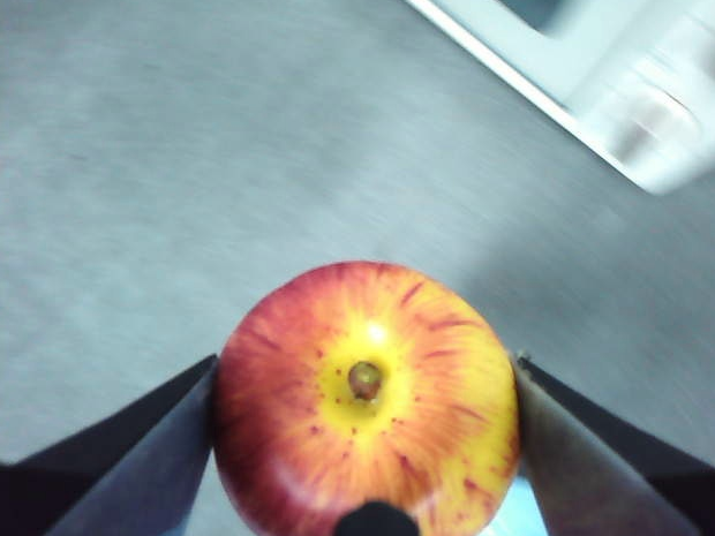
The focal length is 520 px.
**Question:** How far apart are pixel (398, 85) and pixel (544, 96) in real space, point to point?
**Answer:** 9.2 centimetres

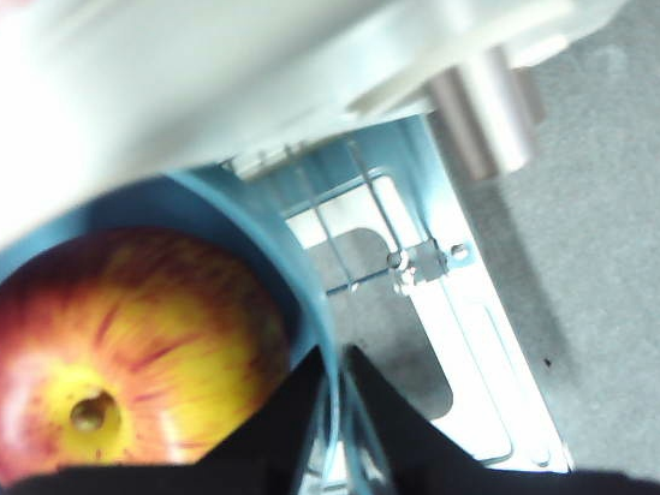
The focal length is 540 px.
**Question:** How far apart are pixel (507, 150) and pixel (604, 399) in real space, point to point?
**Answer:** 21.4 centimetres

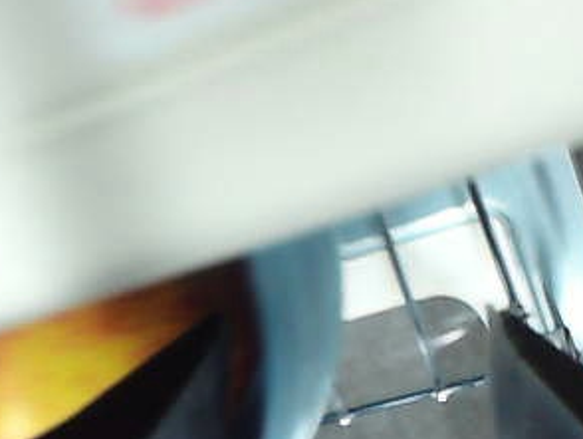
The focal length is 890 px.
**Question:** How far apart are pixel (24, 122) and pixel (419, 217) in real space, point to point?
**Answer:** 17.4 centimetres

